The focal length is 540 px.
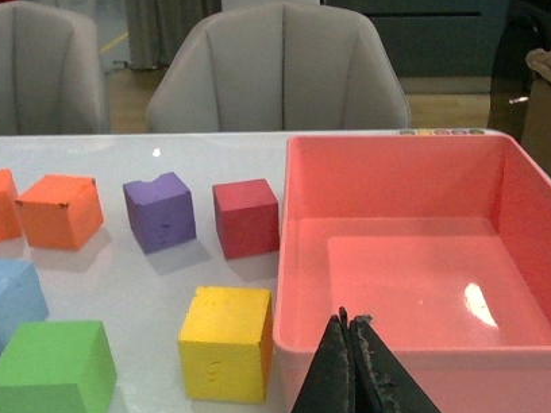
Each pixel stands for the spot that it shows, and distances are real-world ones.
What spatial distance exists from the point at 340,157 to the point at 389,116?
1.326 ft

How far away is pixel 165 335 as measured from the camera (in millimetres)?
477

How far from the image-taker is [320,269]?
55.2cm

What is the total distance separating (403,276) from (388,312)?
0.192 feet

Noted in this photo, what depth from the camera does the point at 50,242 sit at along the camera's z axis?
592mm

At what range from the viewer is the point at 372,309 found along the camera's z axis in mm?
496

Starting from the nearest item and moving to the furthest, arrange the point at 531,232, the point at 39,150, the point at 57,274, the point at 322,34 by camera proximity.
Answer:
the point at 531,232
the point at 57,274
the point at 39,150
the point at 322,34

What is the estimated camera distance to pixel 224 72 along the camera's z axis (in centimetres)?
105.0

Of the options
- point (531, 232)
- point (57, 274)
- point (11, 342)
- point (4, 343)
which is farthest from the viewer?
point (57, 274)

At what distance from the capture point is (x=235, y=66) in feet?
3.449

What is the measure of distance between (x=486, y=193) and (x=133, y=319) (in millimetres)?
404

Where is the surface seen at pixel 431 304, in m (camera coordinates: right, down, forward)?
(0.145, 0.091, 0.498)

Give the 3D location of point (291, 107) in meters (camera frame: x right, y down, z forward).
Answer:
(0.031, -0.198, 1.072)

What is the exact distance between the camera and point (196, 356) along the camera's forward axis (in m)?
0.386

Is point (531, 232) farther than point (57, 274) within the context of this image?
No

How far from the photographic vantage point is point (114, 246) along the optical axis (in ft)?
1.987

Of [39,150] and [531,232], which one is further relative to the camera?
[39,150]

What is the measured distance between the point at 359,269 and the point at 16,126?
864 millimetres

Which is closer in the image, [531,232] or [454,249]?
[531,232]

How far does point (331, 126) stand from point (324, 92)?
66 millimetres

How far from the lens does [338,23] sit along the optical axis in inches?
40.33

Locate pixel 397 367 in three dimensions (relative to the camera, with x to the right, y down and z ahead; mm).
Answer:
(19, 25, 82)

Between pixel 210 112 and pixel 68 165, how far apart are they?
1.081ft
